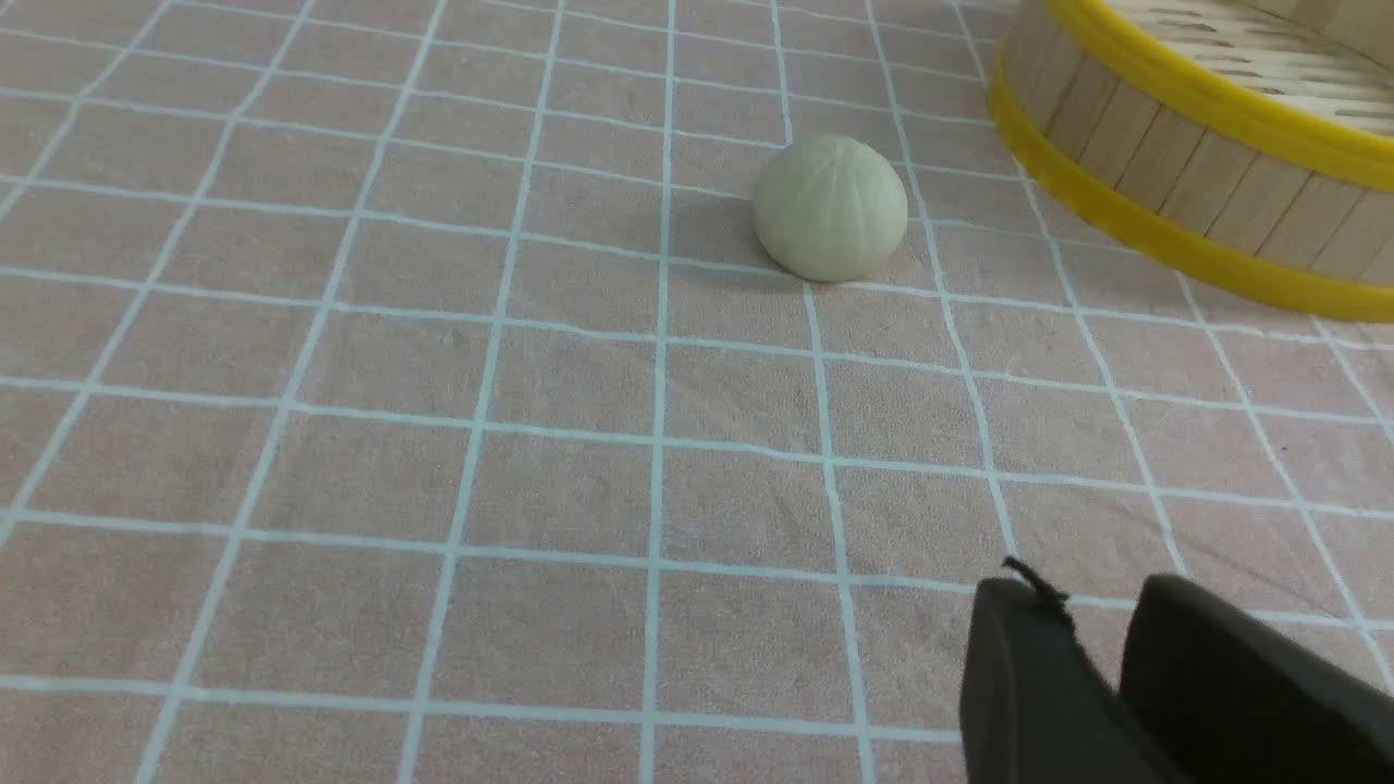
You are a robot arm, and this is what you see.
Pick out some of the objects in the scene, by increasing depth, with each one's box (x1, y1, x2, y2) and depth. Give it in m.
1. pale green round object: [753, 136, 908, 282], 0.316 m
2. yellow bamboo basket: [990, 0, 1394, 321], 0.336 m

